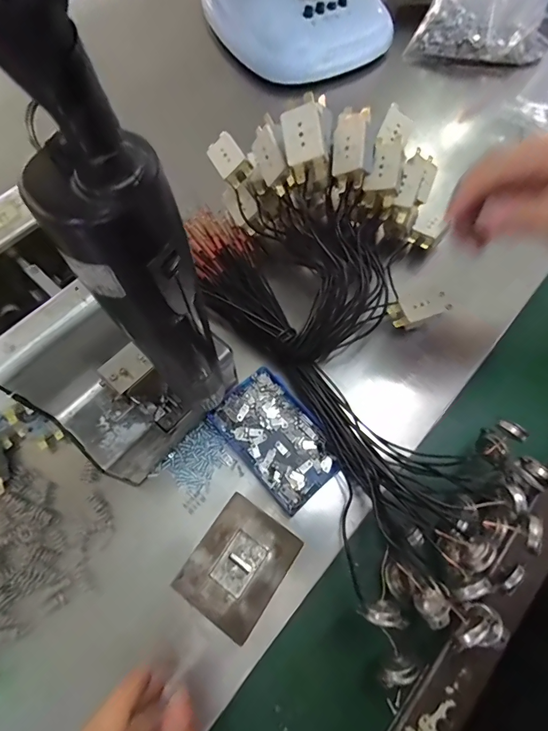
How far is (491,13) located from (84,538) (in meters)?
0.817

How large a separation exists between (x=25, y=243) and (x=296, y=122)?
0.420 meters

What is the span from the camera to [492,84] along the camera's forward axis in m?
0.608

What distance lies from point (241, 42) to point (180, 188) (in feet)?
0.795

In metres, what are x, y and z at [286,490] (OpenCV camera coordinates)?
(0.010, 0.103, 0.325)

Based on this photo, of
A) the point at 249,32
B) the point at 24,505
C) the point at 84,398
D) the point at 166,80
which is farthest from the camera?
the point at 249,32

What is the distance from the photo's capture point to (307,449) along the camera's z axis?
13.36 inches

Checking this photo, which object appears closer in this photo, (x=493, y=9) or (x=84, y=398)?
(x=84, y=398)

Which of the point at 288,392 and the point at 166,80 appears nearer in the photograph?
the point at 288,392

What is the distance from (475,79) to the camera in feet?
1.992

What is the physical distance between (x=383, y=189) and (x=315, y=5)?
0.423m

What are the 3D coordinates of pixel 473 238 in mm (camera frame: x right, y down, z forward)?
(148, -95, 293)

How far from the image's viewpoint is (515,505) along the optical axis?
0.938ft

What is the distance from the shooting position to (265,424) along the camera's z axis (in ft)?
1.151

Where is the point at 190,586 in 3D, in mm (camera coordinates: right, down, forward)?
(-59, 157, 280)

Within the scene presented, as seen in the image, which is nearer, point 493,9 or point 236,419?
point 236,419

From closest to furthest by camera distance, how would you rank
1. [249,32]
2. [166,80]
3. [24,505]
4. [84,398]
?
[84,398], [24,505], [166,80], [249,32]

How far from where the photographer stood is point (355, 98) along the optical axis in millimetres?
628

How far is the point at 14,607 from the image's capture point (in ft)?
0.961

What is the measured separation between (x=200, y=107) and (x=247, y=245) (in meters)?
0.276

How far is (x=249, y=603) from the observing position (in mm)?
274

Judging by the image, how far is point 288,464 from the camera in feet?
1.101

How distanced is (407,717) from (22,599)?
29.9cm
